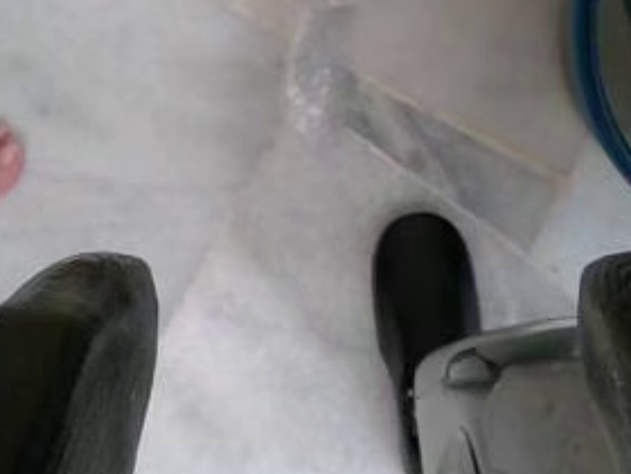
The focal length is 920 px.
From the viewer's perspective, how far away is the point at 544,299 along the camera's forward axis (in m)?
0.64

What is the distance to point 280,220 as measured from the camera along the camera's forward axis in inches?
25.60

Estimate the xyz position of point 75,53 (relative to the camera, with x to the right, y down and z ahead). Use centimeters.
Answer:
(-17.8, -13.6, 66.6)

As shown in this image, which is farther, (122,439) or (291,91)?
(291,91)

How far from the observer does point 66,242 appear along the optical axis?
2.189ft

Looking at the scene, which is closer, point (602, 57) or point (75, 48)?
point (602, 57)

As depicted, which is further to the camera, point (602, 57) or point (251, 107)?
point (251, 107)

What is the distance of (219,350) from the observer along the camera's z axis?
25.75 inches

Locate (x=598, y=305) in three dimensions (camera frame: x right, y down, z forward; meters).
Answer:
(0.030, 0.007, 0.096)

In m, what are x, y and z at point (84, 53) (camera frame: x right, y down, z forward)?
(-0.171, -0.136, 0.665)

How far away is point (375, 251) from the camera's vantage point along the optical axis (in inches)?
25.34

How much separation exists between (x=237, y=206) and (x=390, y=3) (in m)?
0.18

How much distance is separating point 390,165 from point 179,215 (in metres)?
0.16

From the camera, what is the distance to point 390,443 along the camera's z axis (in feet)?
2.11

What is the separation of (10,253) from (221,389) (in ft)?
0.62

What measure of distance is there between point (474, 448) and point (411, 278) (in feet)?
0.93

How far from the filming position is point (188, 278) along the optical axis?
657mm

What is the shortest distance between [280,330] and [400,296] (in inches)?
3.70

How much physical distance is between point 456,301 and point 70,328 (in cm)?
54.9

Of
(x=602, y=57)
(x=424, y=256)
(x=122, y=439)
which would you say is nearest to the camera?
(x=122, y=439)

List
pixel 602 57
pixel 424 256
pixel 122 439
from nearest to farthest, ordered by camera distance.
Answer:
pixel 122 439 → pixel 602 57 → pixel 424 256

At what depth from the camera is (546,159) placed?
0.64 meters

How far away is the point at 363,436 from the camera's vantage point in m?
0.65
